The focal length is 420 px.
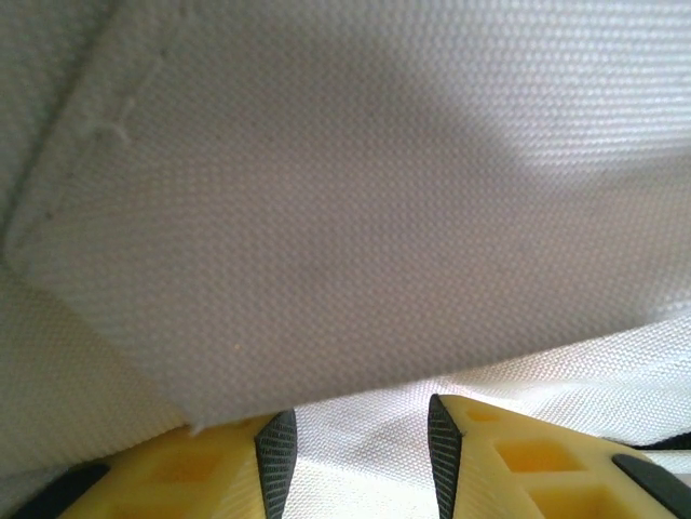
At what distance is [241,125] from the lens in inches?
2.56

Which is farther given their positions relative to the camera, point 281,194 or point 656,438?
point 656,438

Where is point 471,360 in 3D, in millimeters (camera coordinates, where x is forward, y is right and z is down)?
(70, 20, 17)

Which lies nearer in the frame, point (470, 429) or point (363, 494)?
point (470, 429)

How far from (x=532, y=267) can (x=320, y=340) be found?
0.129 feet

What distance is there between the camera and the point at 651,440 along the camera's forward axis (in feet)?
0.440

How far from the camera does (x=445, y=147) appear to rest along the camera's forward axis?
7.1 cm

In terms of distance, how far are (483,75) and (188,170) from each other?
50mm

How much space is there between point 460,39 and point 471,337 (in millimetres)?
48

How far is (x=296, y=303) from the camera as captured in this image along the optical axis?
0.066 meters

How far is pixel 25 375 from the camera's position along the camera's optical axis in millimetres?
65

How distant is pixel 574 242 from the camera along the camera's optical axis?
0.249 ft

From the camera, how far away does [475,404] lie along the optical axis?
3.23 inches

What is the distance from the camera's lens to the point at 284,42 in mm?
63

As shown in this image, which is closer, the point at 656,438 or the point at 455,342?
the point at 455,342

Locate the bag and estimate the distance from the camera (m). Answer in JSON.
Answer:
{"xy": [346, 216], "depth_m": 0.069}

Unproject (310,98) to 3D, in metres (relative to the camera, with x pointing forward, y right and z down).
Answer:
(0.067, -0.006, -0.026)
